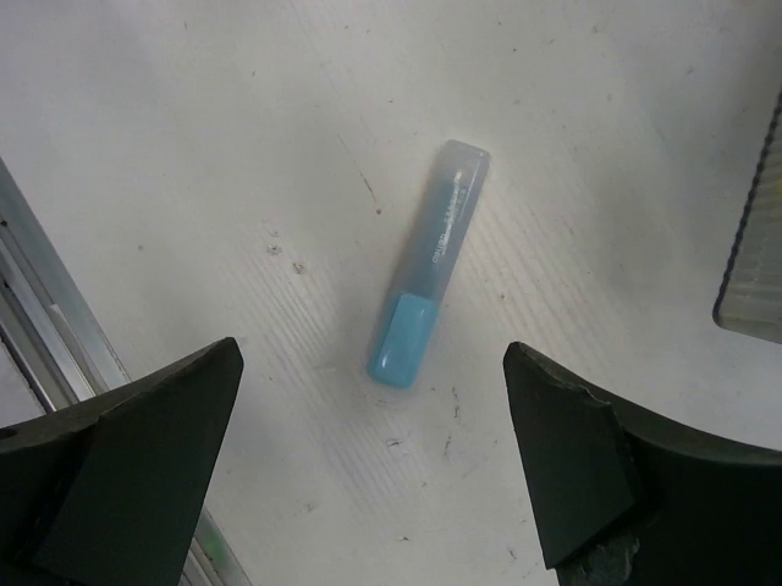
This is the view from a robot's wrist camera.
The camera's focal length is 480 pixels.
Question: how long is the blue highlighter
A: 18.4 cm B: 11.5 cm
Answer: B

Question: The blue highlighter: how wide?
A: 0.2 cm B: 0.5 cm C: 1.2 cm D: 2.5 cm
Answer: D

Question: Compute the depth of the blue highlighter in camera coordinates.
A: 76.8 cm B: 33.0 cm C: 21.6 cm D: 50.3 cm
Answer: C

